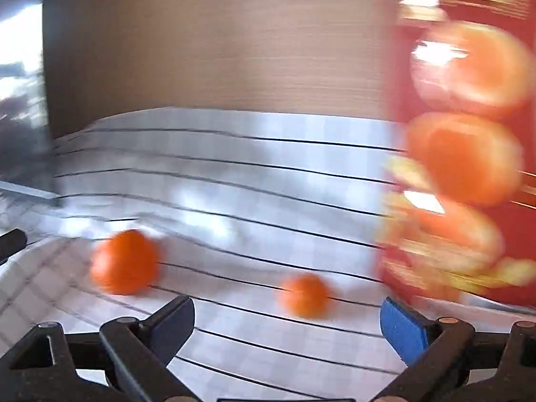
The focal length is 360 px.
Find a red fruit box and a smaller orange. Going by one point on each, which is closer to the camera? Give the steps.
Red fruit box: at (516, 124), depth: about 20.3 cm
Smaller orange: at (305, 295), depth: about 31.3 cm
Depths: 20.3 < 31.3
Closer to the camera: red fruit box
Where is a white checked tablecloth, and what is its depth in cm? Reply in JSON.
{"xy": [263, 182], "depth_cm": 39.9}
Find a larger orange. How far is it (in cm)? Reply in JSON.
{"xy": [125, 261], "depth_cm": 33.3}
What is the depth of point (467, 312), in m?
0.241
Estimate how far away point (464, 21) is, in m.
0.201
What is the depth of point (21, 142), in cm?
33.9
